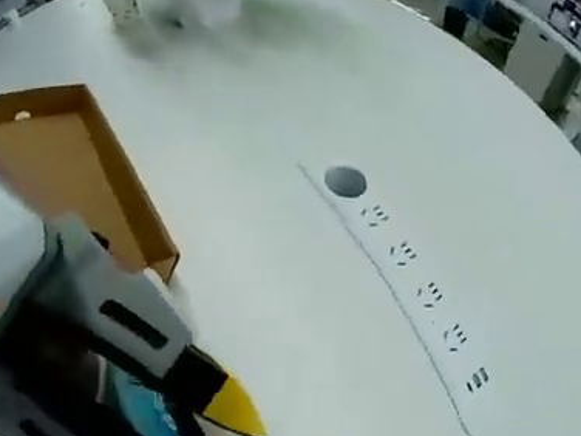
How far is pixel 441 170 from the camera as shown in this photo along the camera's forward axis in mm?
347

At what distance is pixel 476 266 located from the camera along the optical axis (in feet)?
0.924

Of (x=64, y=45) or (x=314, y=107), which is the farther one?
(x=64, y=45)

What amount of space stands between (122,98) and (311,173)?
278 millimetres

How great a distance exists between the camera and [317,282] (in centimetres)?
25.4

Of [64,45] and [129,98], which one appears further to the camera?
[64,45]

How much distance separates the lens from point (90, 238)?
0.288ft

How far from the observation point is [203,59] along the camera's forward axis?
443 mm

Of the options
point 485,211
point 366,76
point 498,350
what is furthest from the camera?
point 366,76

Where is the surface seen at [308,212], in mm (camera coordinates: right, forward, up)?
(16, 291, 5)

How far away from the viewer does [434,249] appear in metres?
0.285

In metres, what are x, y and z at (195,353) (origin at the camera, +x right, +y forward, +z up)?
(-0.034, 0.107, -0.049)

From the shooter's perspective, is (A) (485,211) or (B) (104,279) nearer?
(B) (104,279)

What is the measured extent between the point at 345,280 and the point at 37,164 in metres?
0.305

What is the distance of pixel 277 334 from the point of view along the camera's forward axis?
0.744ft

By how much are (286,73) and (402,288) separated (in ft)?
1.052

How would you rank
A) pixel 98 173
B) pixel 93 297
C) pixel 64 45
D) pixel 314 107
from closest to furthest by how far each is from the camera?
pixel 93 297 → pixel 98 173 → pixel 314 107 → pixel 64 45

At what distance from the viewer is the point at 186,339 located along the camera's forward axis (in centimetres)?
10.5

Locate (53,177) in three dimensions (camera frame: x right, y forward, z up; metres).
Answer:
(-0.215, 0.246, 0.052)

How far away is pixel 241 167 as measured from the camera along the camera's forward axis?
316 mm

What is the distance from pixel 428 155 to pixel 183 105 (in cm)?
29.3

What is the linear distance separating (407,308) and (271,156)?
191 mm

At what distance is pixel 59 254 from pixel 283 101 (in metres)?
0.348
